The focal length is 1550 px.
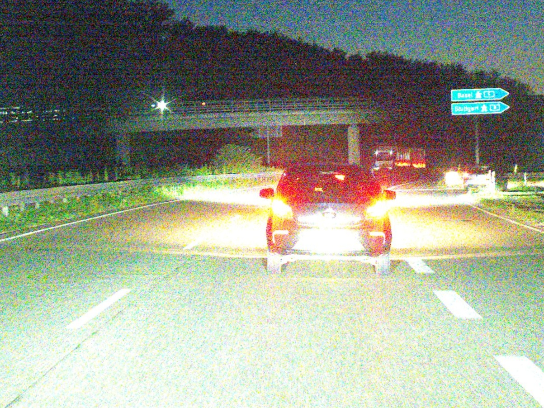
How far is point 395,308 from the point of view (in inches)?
634

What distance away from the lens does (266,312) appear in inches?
608

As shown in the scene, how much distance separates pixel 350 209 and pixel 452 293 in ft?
5.92

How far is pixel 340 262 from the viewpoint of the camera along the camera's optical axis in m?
18.9

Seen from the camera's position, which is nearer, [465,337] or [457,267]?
[465,337]

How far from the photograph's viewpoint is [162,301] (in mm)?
16573

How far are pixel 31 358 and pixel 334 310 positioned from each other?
15.5ft

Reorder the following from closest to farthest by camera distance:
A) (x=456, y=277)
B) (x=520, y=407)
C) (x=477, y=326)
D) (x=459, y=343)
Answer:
(x=520, y=407) < (x=459, y=343) < (x=477, y=326) < (x=456, y=277)

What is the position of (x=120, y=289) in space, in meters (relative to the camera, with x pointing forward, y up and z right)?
(17.76, -0.97, -1.74)

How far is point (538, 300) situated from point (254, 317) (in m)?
3.75

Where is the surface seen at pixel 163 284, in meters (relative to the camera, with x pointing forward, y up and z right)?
(18.61, -0.96, -1.31)

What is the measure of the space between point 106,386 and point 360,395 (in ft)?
5.66

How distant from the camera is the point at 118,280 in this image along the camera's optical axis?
19.3m

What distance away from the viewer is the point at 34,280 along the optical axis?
19.0m

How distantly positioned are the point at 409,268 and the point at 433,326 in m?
7.56

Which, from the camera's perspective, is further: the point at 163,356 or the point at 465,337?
the point at 465,337

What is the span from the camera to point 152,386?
34.7 ft

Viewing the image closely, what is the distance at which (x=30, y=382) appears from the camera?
10514 mm

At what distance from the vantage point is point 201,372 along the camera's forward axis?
1115 centimetres

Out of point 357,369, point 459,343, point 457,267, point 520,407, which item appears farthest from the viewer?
point 457,267

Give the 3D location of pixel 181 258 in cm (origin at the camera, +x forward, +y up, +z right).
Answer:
(2332, -82, -137)

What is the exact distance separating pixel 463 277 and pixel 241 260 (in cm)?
430
